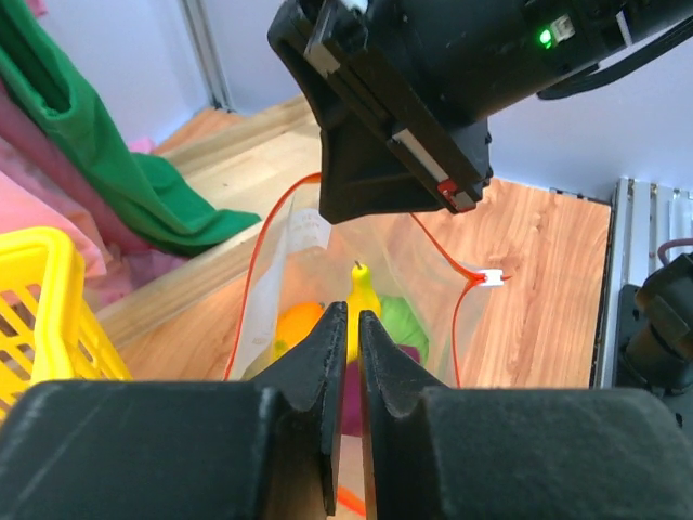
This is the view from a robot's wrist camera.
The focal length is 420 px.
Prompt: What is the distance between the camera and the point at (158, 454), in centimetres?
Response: 3.1cm

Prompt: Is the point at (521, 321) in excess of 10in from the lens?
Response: yes

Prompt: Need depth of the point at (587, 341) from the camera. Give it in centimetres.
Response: 45.4cm

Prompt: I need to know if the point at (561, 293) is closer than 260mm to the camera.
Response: no

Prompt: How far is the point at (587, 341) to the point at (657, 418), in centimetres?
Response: 48.5cm

